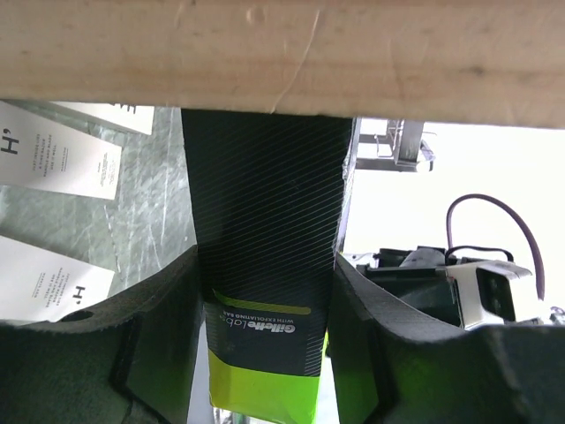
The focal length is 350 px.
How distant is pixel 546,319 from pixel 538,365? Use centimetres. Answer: Around 32.6cm
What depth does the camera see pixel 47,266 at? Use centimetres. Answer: Around 28.1cm
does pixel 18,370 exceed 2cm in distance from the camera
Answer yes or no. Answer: Yes
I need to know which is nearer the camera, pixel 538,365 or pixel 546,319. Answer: Pixel 538,365
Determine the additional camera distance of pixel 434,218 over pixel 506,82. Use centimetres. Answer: Around 94.0cm
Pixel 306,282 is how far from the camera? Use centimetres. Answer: Around 12.2cm
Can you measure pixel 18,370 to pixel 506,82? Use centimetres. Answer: Around 8.9cm
